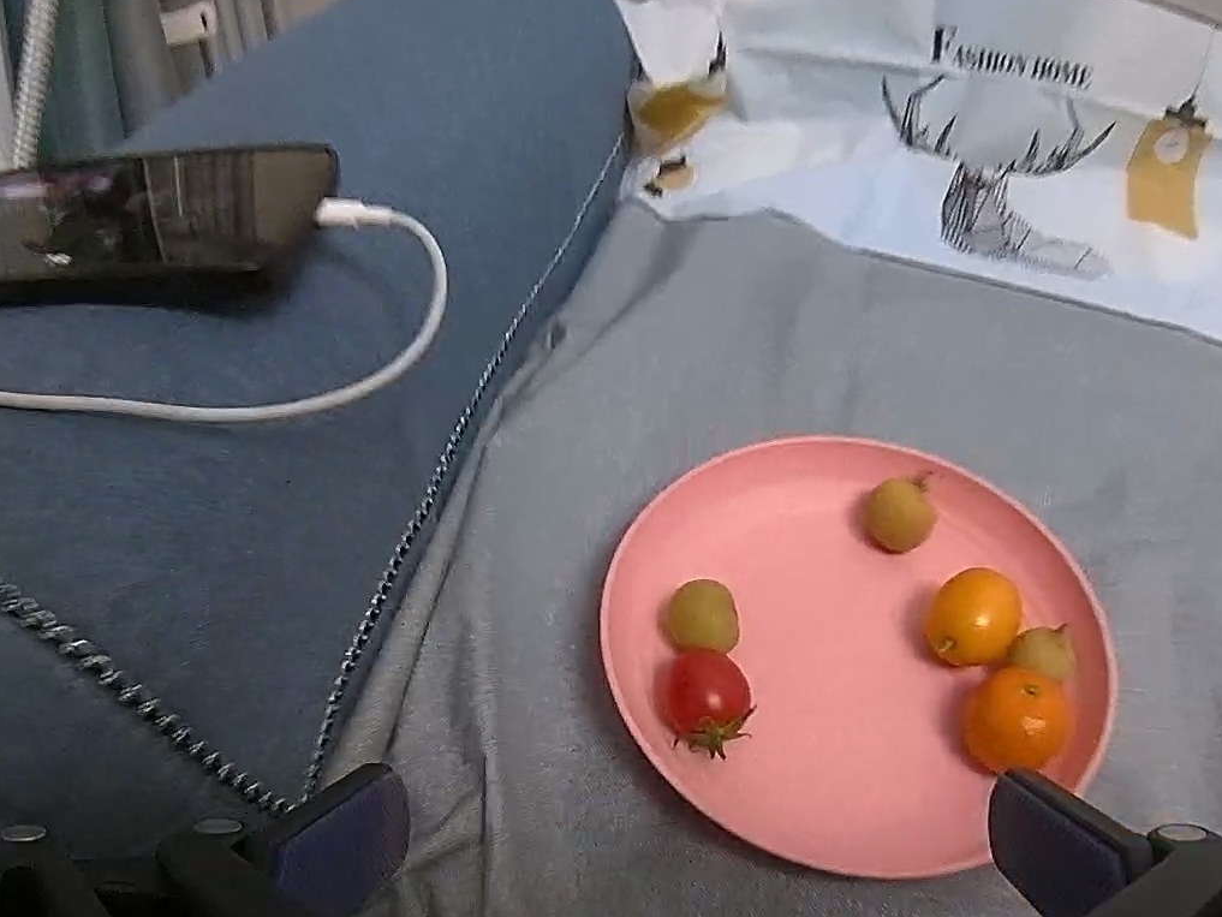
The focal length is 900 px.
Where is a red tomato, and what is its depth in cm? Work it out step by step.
Pixel: (704, 690)
Opposite edges: (687, 744), (724, 654)
Apparent size = sqrt((724 - 687)**2 + (744 - 654)**2) = 97 px
Physical size ~ 3.4 cm
Distance = focal length * physical size / apparent size = 900 * 3.4 / 97 = 31.5 cm
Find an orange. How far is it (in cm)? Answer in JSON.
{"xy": [1018, 718], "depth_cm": 30.0}
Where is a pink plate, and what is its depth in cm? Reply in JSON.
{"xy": [851, 772], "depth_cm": 31.1}
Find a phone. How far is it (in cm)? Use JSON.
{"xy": [171, 224], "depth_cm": 22.7}
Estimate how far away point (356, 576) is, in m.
0.285
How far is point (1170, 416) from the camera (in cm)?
46.2
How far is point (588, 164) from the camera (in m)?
0.486
